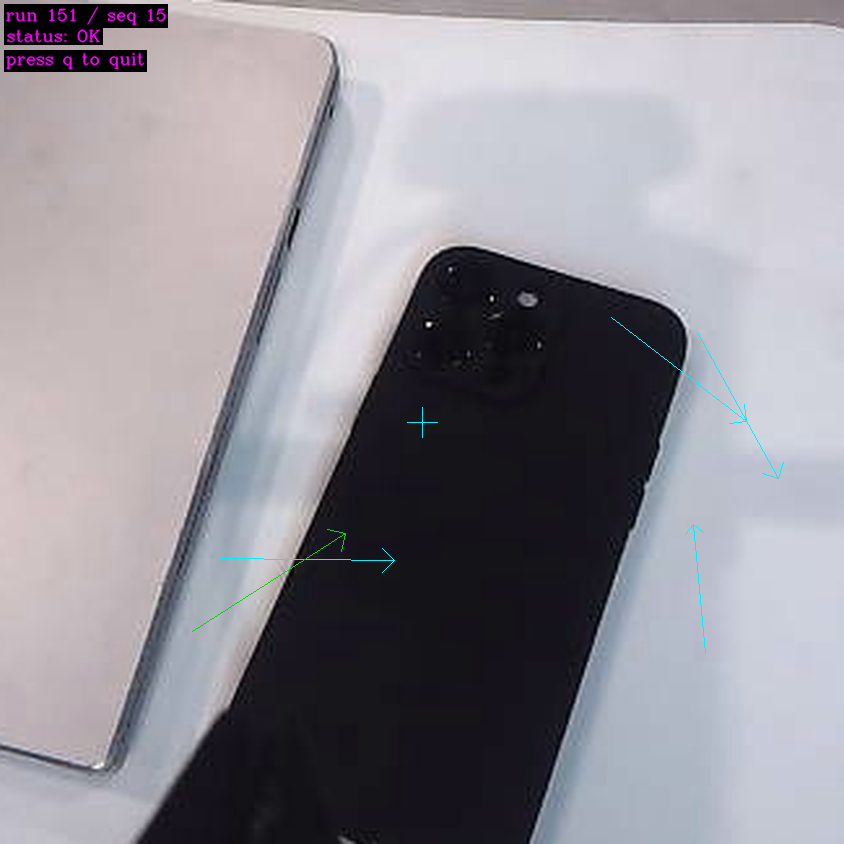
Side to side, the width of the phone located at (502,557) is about 79 mm.
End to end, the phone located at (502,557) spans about 162 mm.
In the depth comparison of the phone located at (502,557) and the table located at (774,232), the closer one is the phone.
